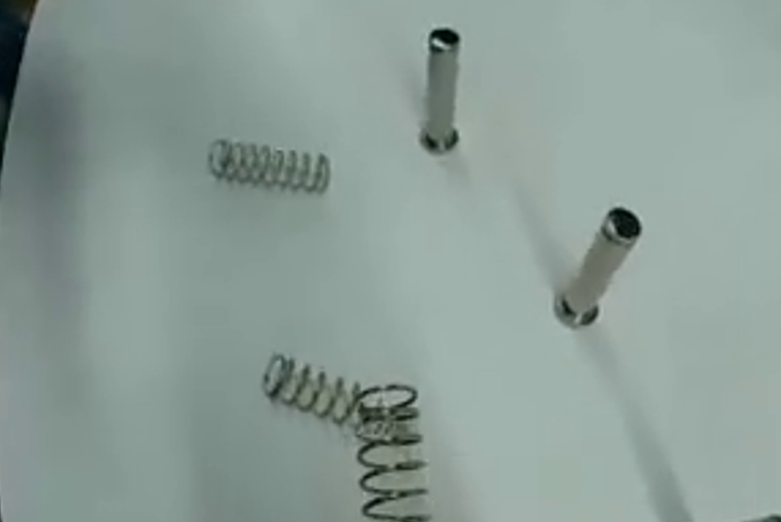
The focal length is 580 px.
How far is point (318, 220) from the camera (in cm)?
23.2
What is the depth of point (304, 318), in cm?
21.4
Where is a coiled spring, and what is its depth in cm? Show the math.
Position in the image: (299, 386)
Edges: (267, 373), (356, 407)
Span in the image = √((356 - 267)² + (407 - 373)²) = 95 px
Physical span ≈ 3.4 cm
Depth = focal length × physical span / span in the image = 580 × 3.4 / 95 = 20.8 cm
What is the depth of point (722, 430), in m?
0.188
